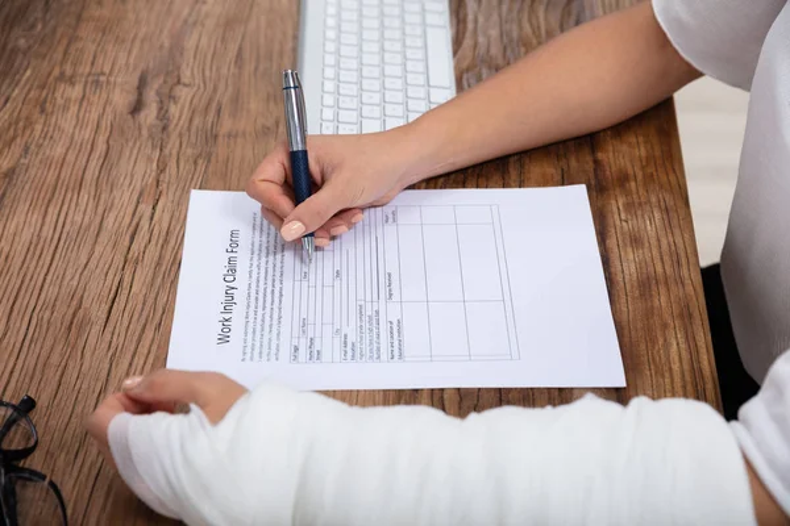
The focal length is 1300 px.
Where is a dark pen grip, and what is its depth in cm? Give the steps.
Pixel: (300, 176)
Opposite edges: (298, 150), (306, 236)
Span in pixels = √((306 − 298)² + (236 − 150)²) = 86 px
Real span ≈ 5.9 cm
Distance from the camera = focal length × real span ÷ span in pixels = 1300 × 5.9 ÷ 86 = 89.2 cm
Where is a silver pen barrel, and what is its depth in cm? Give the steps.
Pixel: (295, 111)
Opposite edges: (290, 70), (299, 150)
Span in pixels = √((299 − 290)² + (150 − 70)²) = 81 px
Real span ≈ 5.5 cm
Distance from the camera = focal length × real span ÷ span in pixels = 1300 × 5.5 ÷ 81 = 88.3 cm
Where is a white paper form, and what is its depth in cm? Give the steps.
Pixel: (400, 296)
Opposite edges: (179, 300), (606, 292)
Span in pixels = √((606 − 179)² + (300 − 292)²) = 427 px
Real span ≈ 28.4 cm
Distance from the camera = focal length × real span ÷ span in pixels = 1300 × 28.4 ÷ 427 = 86.5 cm
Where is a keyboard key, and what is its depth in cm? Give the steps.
Pixel: (439, 57)
Opposite edges: (436, 28), (441, 87)
Span in pixels = √((441 − 436)² + (87 − 28)²) = 59 px
Real span ≈ 4.7 cm
Distance from the camera = focal length × real span ÷ span in pixels = 1300 × 4.7 ÷ 59 = 103.6 cm
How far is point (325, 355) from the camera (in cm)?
83.2
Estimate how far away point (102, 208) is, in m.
0.91
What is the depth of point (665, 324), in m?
0.86
